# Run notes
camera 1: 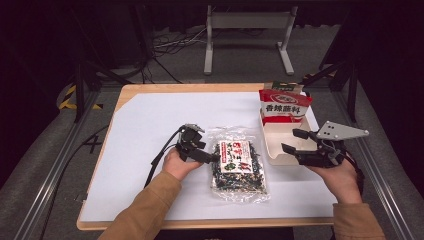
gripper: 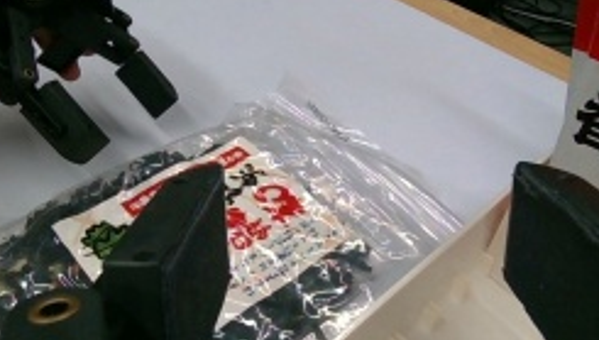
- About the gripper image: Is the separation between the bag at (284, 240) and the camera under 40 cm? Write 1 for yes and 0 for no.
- 1
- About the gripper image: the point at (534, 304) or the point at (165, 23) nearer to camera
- the point at (534, 304)
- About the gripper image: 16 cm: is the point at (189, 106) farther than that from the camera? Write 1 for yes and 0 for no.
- 1
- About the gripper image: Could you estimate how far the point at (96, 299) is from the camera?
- 6.8 cm
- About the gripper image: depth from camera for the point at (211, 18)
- 48.9 cm
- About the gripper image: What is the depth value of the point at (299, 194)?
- 30.3 cm
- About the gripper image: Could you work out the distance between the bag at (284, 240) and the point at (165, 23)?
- 28.4 cm
